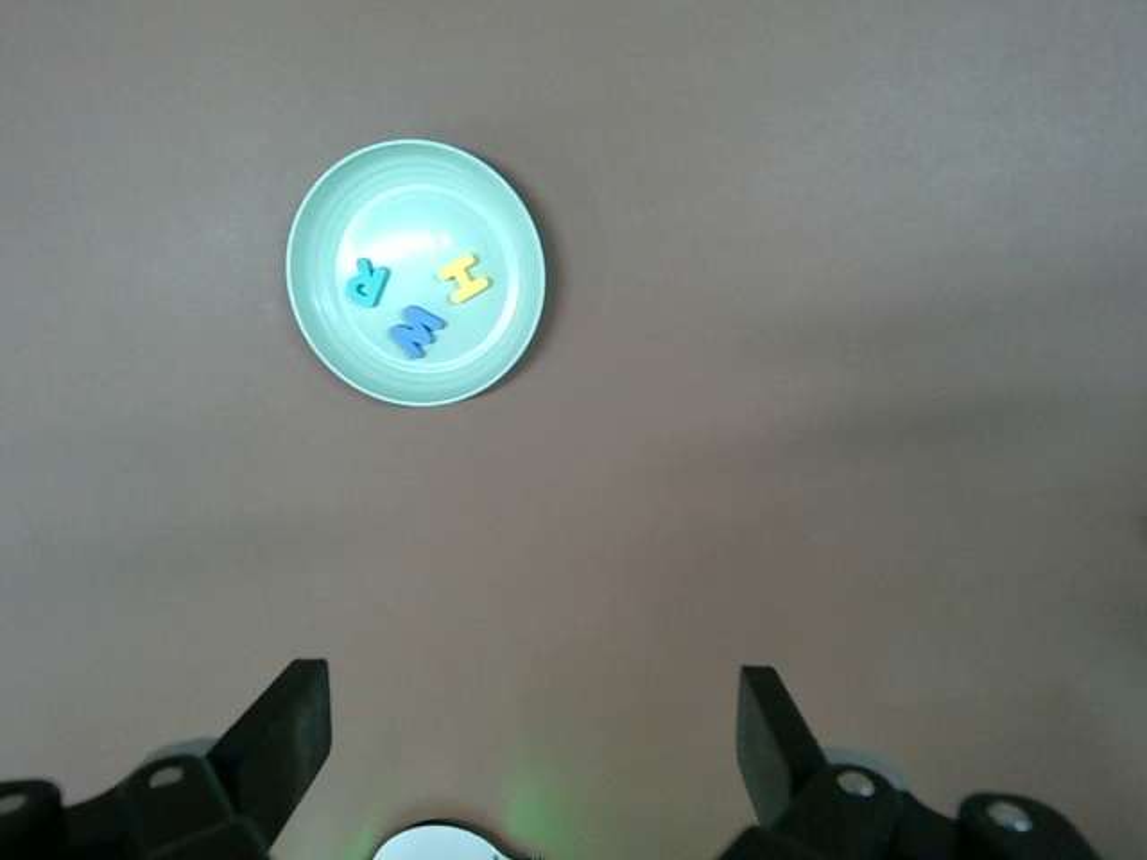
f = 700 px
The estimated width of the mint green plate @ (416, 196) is 20.1 centimetres.
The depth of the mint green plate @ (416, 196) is 53.3 centimetres.
